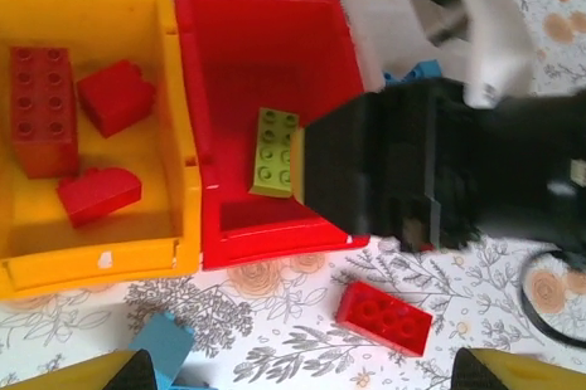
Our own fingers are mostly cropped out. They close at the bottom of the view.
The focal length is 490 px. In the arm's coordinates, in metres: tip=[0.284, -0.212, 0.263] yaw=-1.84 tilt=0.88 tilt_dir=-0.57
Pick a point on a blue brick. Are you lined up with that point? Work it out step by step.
Blue brick: at (168, 342)
Going straight down, the gripper lands at: (177, 381)
Gap right in the picture ≈ -0.008 m
Gap up in the picture ≈ 0.022 m
Picture right, in the arm's axes = (cos(yaw), sin(yaw)) = (cos(-1.84), sin(-1.84)) = (-0.266, -0.964)
Picture up, in the arm's axes = (-sin(yaw), cos(yaw)) = (0.964, -0.266)
Move = gap right × picture right + gap up × picture up = -0.008 × (-0.266, -0.964) + 0.022 × (0.964, -0.266) = (0.023, 0.002) m
Goal = tip + move = (0.284, -0.212) + (0.023, 0.002) = (0.307, -0.210) m
Length of the move = √(0.023² + 0.002²) = 0.023 m
Lined up (within 0.02 m)? 0.023 ≥ 0.02, so no
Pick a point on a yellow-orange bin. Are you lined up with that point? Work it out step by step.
Yellow-orange bin: at (67, 22)
Going straight down, the gripper lands at: (177, 381)
Gap right in the picture ≈ -0.090 m
Gap up in the picture ≈ 0.212 m
Picture right, in the arm's axes = (cos(yaw), sin(yaw)) = (cos(-1.84), sin(-1.84)) = (-0.266, -0.964)
Picture up, in the arm's axes = (-sin(yaw), cos(yaw)) = (0.964, -0.266)
Move = gap right × picture right + gap up × picture up = -0.090 × (-0.266, -0.964) + 0.212 × (0.964, -0.266) = (0.228, 0.030) m
Goal = tip + move = (0.284, -0.212) + (0.228, 0.030) = (0.512, -0.182) m
Length of the move = √(0.228² + 0.030²) = 0.230 m
Lined up (within 0.02 m)? 0.230 ≥ 0.02, so no
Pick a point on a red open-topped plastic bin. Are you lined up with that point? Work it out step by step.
Red open-topped plastic bin: at (260, 48)
Going straight down, the gripper lands at: (177, 381)
Gap right in the picture ≈ 0.044 m
Gap up in the picture ≈ 0.243 m
Picture right, in the arm's axes = (cos(yaw), sin(yaw)) = (cos(-1.84), sin(-1.84)) = (-0.266, -0.964)
Picture up, in the arm's axes = (-sin(yaw), cos(yaw)) = (0.964, -0.266)
Move = gap right × picture right + gap up × picture up = 0.044 × (-0.266, -0.964) + 0.243 × (0.964, -0.266) = (0.223, -0.107) m
Goal = tip + move = (0.284, -0.212) + (0.223, -0.107) = (0.507, -0.319) m
Length of the move = √(0.223² + (-0.107)²) = 0.247 m
Lined up (within 0.02 m)? 0.247 ≥ 0.02, so no
